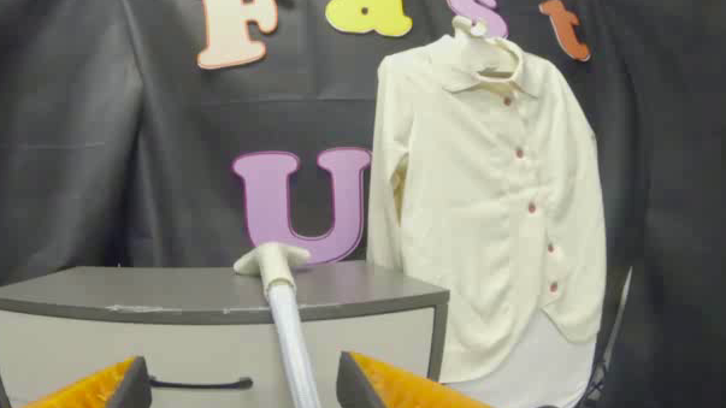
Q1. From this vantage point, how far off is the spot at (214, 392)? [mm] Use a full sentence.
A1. Seen from the camera, the spot at (214, 392) lies at a depth of 345 mm.

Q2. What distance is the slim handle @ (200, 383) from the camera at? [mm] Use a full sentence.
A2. In camera coordinates, the slim handle @ (200, 383) has a depth of 339 mm.

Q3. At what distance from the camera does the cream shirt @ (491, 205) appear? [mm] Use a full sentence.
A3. Looking through the camera, the cream shirt @ (491, 205) is about 585 mm away.

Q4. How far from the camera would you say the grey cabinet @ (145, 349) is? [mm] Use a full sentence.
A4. From the lens, the grey cabinet @ (145, 349) is about 322 mm away.

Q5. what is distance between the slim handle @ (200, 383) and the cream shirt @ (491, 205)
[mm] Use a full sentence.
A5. The estimated distance from the cream shirt @ (491, 205) to the slim handle @ (200, 383) is 478 mm.

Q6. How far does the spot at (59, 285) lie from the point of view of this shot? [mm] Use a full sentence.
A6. The spot at (59, 285) appears at a camera distance of 377 mm.

